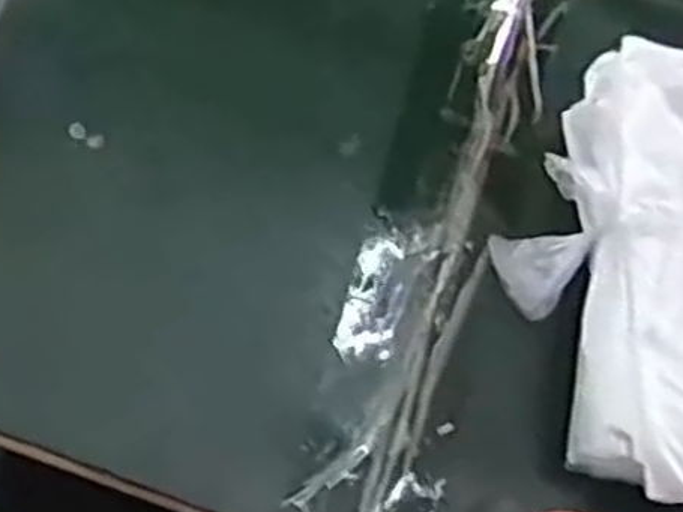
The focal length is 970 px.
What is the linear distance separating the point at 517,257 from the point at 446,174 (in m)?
0.07

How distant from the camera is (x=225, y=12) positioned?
61.1 centimetres

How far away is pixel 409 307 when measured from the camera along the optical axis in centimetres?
54.6

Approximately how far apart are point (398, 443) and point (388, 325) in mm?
64

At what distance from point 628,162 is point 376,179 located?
0.14 m

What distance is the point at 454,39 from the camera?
624 mm

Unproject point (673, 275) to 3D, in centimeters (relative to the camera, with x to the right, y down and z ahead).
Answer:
(16.1, 0.9, 51.1)

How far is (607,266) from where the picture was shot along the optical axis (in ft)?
1.71

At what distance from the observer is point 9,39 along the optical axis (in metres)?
0.58

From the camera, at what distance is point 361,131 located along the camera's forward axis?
59.4 cm

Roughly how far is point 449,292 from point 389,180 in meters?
0.08

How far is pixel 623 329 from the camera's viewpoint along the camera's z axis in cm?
50.7

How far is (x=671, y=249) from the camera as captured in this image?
515 mm

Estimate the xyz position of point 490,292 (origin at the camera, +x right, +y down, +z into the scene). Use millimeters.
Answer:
(80, 20, 557)

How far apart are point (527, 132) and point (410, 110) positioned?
6.9 centimetres

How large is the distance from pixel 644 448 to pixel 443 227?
0.517 feet

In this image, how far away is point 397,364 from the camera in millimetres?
531

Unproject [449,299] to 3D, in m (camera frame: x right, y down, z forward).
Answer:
(0.058, 0.024, 0.555)
